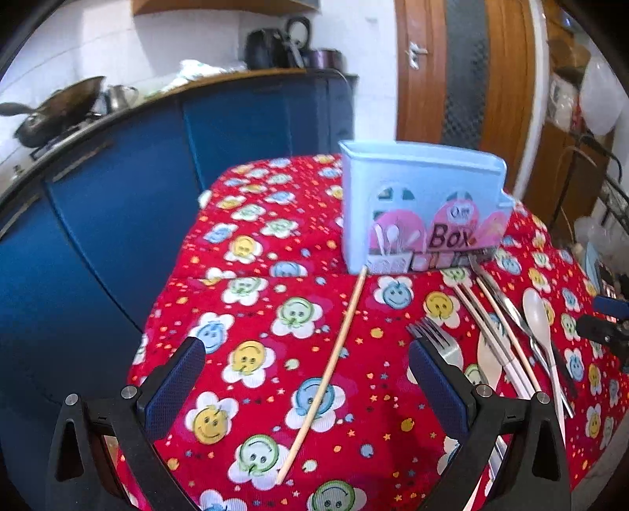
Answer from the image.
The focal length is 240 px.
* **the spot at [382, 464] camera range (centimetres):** 11
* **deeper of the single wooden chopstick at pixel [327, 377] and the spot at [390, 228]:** spot at [390, 228]
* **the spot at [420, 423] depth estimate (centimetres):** 12
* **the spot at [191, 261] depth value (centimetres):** 26
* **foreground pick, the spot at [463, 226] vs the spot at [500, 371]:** spot at [500, 371]
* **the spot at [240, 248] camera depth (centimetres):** 26
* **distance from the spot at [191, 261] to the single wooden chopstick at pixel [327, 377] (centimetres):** 20
